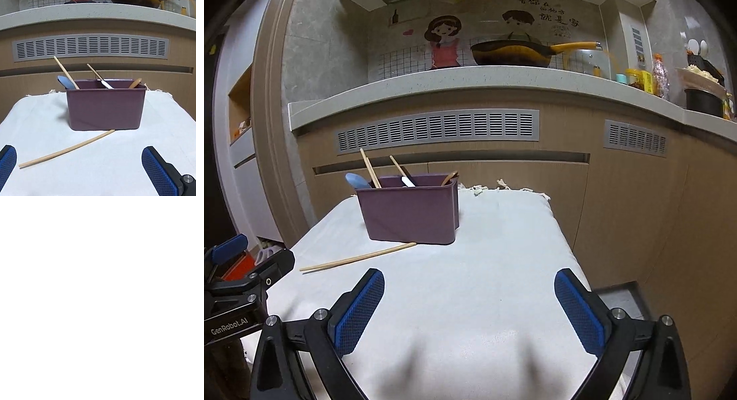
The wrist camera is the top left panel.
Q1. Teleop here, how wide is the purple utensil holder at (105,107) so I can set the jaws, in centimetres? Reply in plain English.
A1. The width across the purple utensil holder at (105,107) works out to 12.5 centimetres.

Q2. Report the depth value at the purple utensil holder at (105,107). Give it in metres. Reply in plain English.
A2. The range from the camera to the purple utensil holder at (105,107) is 0.330 metres.

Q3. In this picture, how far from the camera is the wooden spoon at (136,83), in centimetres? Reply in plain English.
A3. Along the camera's viewing axis, the wooden spoon at (136,83) is 35.1 centimetres out.

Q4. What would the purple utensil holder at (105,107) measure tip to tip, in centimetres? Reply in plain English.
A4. Lengthwise, the purple utensil holder at (105,107) comes in at around 17.8 centimetres.

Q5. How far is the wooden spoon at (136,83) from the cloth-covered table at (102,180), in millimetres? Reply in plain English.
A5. Taking depth into account, the wooden spoon at (136,83) and the cloth-covered table at (102,180) are 243 millimetres apart.

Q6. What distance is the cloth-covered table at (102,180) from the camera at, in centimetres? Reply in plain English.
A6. The camera is separated from the cloth-covered table at (102,180) by 22.5 centimetres.

